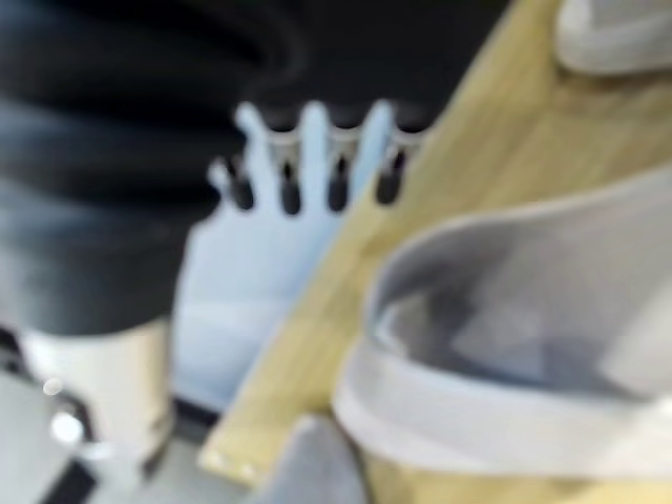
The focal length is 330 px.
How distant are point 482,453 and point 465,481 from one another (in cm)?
10.7

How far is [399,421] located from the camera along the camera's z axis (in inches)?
5.88

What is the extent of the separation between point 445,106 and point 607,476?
134 millimetres

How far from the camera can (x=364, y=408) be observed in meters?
0.165

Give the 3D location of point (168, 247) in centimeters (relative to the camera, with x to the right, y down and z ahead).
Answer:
(-3.2, -0.4, 6.9)

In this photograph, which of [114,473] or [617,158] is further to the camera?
[617,158]

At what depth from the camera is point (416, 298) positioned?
7.53 inches

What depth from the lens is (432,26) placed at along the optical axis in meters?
0.059

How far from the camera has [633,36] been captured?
0.163 meters

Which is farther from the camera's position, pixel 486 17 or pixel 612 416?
pixel 612 416

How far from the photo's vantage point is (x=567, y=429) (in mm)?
114

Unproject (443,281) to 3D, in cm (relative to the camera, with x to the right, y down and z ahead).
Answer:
(6.9, 0.8, 18.6)

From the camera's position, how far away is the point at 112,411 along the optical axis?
4.22 inches

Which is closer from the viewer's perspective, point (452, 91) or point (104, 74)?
point (104, 74)

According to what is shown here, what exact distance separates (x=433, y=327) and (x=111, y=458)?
6.44 inches

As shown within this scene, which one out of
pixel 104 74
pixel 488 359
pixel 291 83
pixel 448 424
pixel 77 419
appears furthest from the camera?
pixel 488 359

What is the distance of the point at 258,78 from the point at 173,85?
1.5 cm

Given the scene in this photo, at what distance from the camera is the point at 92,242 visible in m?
0.060

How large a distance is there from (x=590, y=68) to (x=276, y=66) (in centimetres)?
20.5

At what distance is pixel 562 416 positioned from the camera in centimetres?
11.4

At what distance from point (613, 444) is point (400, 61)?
136 mm

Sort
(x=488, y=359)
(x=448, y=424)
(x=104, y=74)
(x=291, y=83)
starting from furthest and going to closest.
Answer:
(x=488, y=359), (x=448, y=424), (x=291, y=83), (x=104, y=74)

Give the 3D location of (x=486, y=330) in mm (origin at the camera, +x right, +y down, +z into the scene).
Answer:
(92, 34, 184)
